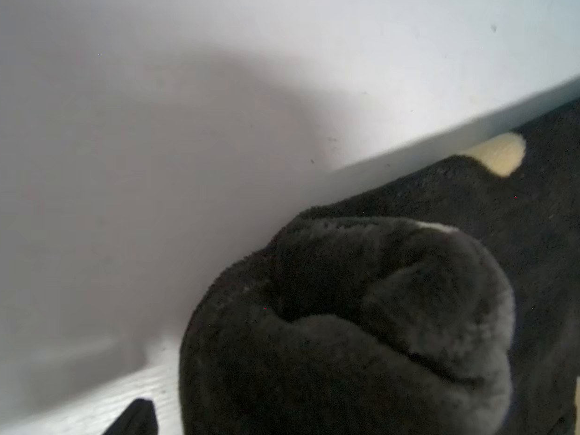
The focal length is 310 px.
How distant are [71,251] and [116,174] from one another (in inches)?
0.98

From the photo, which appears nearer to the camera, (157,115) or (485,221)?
(157,115)

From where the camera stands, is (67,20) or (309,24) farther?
(309,24)

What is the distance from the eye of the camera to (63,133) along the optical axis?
3.30 inches

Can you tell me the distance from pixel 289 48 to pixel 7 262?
10.8cm

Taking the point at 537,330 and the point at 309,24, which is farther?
the point at 537,330

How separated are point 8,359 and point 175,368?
0.049 meters

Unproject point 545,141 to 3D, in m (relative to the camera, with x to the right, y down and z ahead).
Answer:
(0.132, -0.037, 0.177)

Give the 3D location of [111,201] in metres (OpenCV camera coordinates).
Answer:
(-0.054, -0.004, 0.091)

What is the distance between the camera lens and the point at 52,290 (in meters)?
0.086

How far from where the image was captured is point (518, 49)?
18.2cm

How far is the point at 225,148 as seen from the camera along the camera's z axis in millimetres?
107

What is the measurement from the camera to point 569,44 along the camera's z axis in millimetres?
207

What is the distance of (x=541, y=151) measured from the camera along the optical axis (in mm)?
176

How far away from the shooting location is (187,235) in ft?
0.340

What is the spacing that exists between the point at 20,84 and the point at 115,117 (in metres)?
0.023

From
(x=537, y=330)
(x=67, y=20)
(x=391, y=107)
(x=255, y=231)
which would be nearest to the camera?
(x=67, y=20)

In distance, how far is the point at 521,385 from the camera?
0.190m

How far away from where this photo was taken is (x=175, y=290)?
0.341ft

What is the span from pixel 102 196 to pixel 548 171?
21.4cm

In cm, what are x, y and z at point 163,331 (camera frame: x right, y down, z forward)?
(-4.4, 3.7, 10.4)

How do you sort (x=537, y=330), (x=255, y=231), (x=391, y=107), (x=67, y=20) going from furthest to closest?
(x=537, y=330) → (x=391, y=107) → (x=255, y=231) → (x=67, y=20)

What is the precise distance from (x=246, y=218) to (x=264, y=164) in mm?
19
